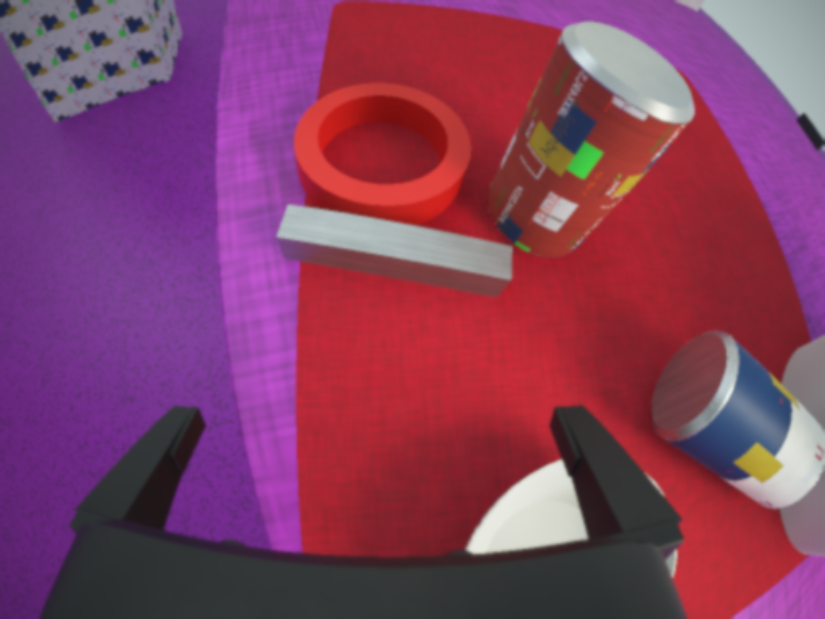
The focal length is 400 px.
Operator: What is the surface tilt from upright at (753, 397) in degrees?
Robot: 79
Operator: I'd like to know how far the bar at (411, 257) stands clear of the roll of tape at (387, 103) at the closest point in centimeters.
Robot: 0.7
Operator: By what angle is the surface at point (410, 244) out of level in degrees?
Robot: 0
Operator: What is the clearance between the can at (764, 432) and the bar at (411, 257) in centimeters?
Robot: 11.1
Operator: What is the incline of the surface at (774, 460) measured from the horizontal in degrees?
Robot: 43
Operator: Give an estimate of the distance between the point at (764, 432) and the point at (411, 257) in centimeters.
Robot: 20.4
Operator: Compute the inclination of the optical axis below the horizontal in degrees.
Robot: 68
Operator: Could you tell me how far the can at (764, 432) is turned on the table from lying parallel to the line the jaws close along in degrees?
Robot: 32
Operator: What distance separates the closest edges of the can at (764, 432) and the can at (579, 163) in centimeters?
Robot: 8.6
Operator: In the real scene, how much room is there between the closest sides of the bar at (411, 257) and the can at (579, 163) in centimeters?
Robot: 1.6
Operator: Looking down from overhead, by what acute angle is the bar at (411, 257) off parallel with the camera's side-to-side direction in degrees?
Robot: 8
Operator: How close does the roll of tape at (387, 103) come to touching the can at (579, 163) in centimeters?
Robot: 1.8
